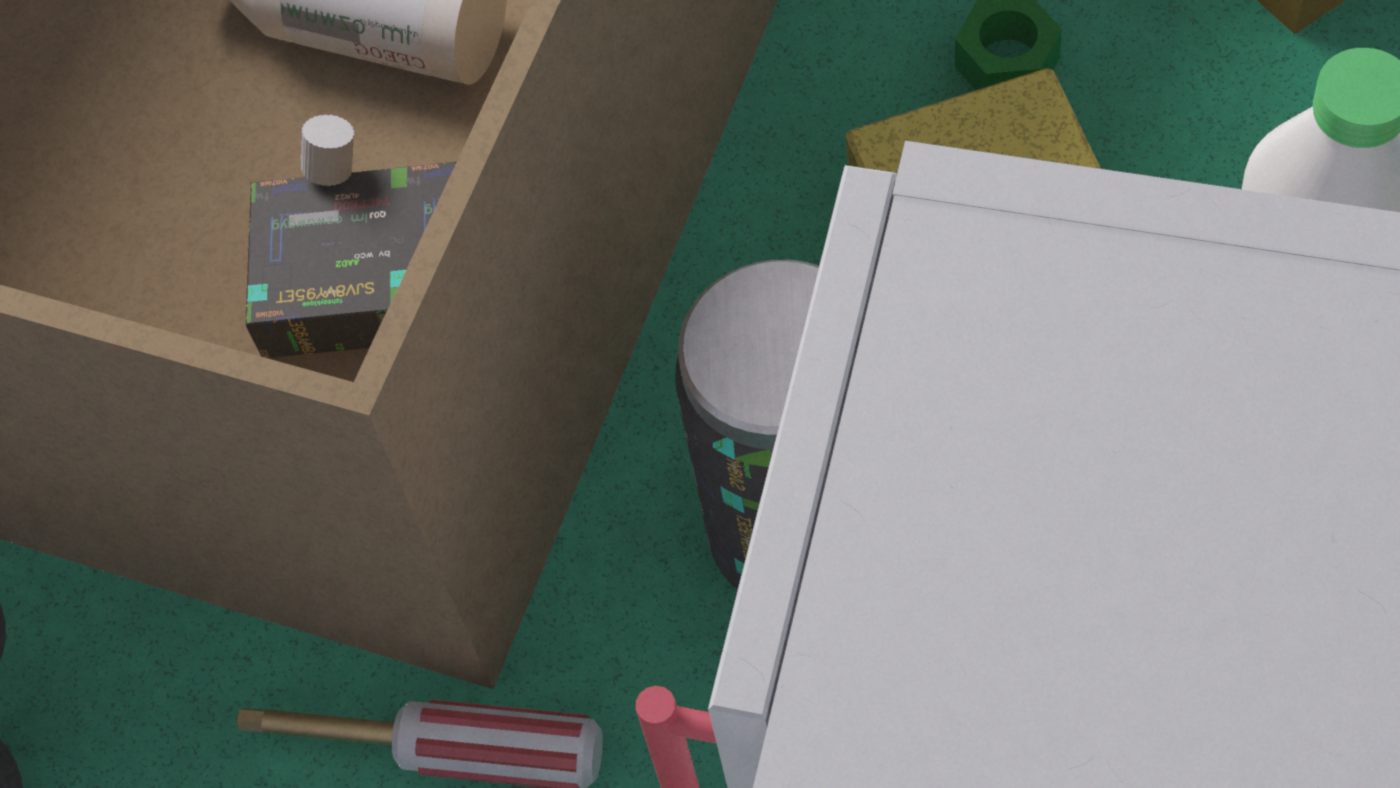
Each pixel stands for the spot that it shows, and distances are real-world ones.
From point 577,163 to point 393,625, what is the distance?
183 mm

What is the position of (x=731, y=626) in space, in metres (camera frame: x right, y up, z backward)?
(0.008, -0.056, -0.586)

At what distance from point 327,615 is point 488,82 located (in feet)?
0.863

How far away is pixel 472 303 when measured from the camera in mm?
780

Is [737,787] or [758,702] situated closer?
[758,702]

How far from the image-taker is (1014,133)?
96.4cm

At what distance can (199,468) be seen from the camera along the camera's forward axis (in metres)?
0.810

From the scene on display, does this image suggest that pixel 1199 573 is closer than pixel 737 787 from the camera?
Yes

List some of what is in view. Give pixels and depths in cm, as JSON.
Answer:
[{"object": "cap", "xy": [327, 150], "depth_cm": 97.2}, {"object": "nut", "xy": [1006, 26], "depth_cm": 102.4}]

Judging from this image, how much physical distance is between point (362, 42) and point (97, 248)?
142 millimetres

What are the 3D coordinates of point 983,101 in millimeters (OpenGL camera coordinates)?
(114, 118, -973)

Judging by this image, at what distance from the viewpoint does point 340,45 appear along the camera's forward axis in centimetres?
102.7

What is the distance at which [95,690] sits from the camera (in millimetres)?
926

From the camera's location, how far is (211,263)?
101.2 centimetres

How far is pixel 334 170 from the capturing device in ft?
3.216

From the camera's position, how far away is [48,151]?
104.7 cm

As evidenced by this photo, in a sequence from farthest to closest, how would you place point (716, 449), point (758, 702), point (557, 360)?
point (557, 360) → point (716, 449) → point (758, 702)

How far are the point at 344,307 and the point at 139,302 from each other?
0.334ft
